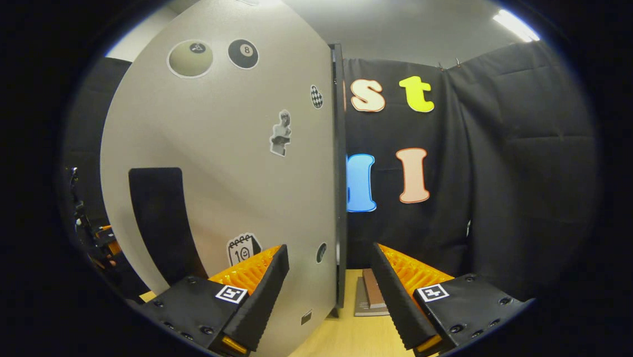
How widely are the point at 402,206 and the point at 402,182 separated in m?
0.13

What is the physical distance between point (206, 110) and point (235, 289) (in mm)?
154

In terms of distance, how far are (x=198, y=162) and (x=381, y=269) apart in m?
0.17

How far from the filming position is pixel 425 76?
72.6 centimetres

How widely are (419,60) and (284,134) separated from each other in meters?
1.13

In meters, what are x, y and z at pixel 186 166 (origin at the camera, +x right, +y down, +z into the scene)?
(-0.105, -0.010, 0.116)

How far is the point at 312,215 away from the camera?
0.28 metres

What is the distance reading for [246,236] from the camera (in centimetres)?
16.8

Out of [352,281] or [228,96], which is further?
[352,281]

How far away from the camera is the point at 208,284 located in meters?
0.07

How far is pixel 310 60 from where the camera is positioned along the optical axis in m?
0.26

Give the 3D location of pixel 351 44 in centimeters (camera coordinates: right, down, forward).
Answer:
(20.3, -95.8, 81.4)

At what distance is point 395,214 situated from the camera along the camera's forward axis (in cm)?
76.5

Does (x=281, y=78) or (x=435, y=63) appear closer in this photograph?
(x=281, y=78)

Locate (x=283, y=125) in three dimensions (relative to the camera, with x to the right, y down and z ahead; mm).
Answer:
(-43, -75, 215)

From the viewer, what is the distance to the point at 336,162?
342 mm

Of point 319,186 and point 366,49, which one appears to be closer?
point 319,186

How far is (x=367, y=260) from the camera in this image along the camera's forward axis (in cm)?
78.8

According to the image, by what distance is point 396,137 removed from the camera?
0.76m

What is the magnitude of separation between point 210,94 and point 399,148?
800 mm

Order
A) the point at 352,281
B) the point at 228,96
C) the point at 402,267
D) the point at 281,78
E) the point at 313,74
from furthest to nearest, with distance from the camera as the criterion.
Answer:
the point at 352,281
the point at 313,74
the point at 281,78
the point at 228,96
the point at 402,267

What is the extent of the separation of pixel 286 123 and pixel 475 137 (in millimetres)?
872

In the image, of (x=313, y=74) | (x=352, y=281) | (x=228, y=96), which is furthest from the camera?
(x=352, y=281)
